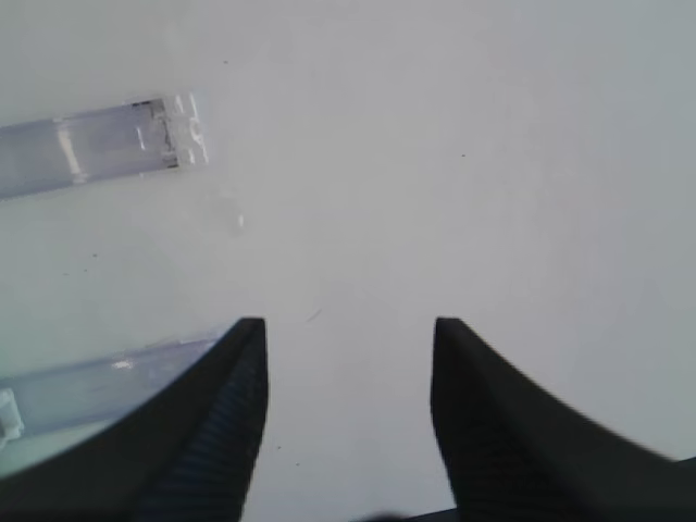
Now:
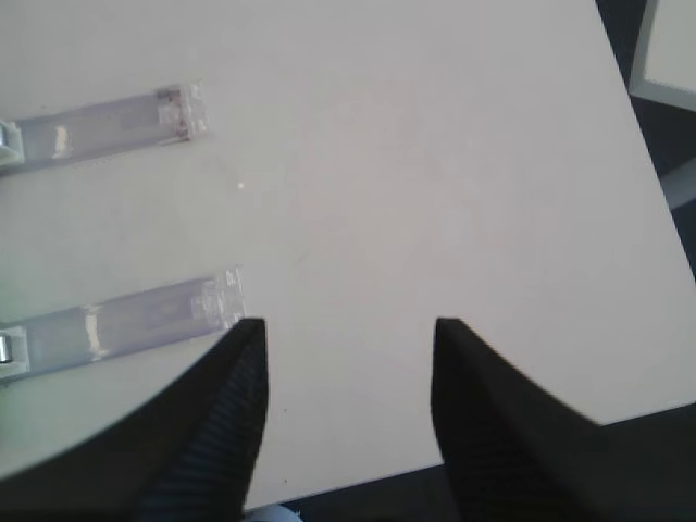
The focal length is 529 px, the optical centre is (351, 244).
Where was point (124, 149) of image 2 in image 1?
[97, 179]
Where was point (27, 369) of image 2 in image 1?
[21, 432]
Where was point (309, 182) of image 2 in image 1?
[325, 229]
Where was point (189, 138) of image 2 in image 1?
[180, 166]
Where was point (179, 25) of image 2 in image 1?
out of view
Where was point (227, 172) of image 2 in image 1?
[228, 213]
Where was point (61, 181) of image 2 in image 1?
[23, 218]
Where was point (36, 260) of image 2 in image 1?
[9, 313]
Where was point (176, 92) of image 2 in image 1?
[159, 107]
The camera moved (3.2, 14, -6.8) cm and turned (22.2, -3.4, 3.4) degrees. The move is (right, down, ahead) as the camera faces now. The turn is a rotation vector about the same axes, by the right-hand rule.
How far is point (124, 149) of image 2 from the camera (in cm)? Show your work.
Match in image 1: (97, 179)
Lens distortion: small
Corrected for the turn = (97, 179) rotated by (-22.2, 3.4, -3.4) degrees = (130, 401)
Shift in y = 401 - 149 = 252 px
Pixels from centre = 401 - 244 = 157 px
Depth = (focal length * move down - pixels from centre * move ahead) / shift = (529 * 14 - 157 * (-6.8)) / 252 = (7406 - (-1067.6)) / 252 = 8473.6 / 252 = 33.6 cm
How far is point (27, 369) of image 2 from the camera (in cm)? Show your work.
Match in image 1: (21, 432)
Lens distortion: small
Corrected for the turn = (21, 432) rotated by (-22.2, 3.4, -3.4) degrees = (5, 727)
Shift in y = 727 - 369 = 358 px
Pixels from centre = 727 - 244 = 483 px
Depth = (focal length * move down - pixels from centre * move ahead) / shift = (529 * 14 - 483 * (-6.8)) / 358 = (7406 - (-3284.4)) / 358 = 10690.4 / 358 = 29.9 cm
